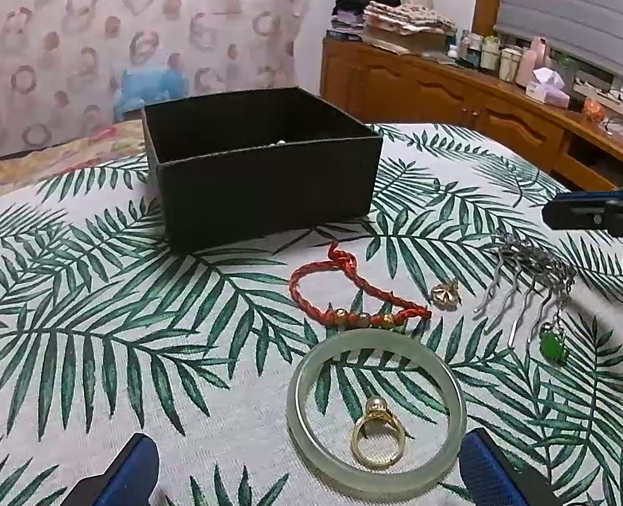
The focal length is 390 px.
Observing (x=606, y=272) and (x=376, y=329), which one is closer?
(x=376, y=329)

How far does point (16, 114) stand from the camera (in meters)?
1.454

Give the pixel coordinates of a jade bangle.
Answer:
[376,416]

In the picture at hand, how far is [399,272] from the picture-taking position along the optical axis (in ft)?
0.696

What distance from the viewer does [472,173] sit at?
0.342 m

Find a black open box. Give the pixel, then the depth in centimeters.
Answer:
(257, 162), 19.6 centimeters

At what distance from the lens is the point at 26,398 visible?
0.421 ft

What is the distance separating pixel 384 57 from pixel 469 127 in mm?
613

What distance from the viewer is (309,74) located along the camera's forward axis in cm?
216.5

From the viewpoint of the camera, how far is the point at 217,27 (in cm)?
177.0

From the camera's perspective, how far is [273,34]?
1.899 meters

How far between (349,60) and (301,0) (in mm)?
455

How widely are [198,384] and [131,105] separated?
6.458 feet

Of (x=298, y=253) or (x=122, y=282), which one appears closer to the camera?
(x=122, y=282)

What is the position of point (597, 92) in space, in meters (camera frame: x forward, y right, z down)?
(1.173, 1.136, -0.725)

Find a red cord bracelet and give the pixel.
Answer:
[351,291]

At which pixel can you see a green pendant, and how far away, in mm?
[555, 347], 170 mm

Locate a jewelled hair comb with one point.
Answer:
(526,281)

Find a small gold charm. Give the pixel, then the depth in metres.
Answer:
[444,294], 0.198 metres

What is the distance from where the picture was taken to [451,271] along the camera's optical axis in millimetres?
217

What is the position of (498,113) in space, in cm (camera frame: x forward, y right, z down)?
(123.2, 66.1, -53.1)

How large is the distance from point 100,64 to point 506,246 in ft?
6.675
